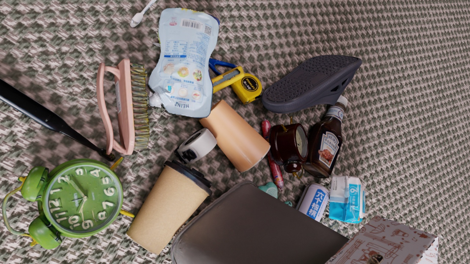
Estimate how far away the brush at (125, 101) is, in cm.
52.6
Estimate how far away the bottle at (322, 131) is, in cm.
75.2
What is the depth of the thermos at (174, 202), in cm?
53.4
